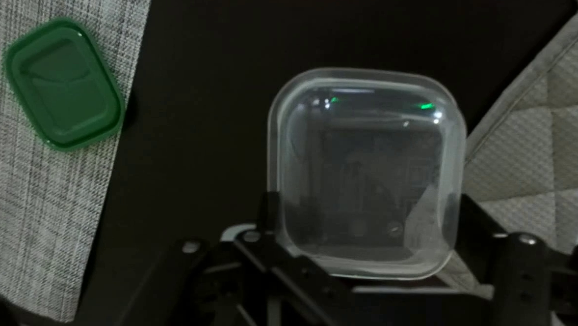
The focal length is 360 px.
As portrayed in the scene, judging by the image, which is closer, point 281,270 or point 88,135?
point 281,270

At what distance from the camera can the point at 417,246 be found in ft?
0.585

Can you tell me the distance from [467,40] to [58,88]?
299 mm

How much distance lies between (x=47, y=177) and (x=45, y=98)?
7.3 centimetres

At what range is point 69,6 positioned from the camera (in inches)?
10.74

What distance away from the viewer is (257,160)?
272 mm

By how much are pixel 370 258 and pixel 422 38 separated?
138 millimetres

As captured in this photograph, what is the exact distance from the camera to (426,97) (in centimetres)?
17.1

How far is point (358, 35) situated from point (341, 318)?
0.196 meters

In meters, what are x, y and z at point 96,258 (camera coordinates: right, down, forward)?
(-0.181, 0.090, 0.343)

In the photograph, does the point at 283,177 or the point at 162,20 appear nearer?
the point at 283,177

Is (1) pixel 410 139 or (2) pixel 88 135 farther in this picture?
(2) pixel 88 135

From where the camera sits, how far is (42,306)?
370 millimetres

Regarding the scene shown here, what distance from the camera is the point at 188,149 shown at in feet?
0.931

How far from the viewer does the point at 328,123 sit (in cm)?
17.5

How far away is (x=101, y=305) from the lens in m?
0.361

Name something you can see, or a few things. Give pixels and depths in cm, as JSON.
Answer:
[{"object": "placemat", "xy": [37, 208], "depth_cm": 33.9}, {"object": "lunchbox", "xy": [358, 188], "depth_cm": 17.8}, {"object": "pot holder", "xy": [523, 143], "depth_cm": 22.0}, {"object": "lid", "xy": [64, 87], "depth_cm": 28.9}]

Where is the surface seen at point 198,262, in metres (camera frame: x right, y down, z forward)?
(-0.026, 0.029, 0.104)
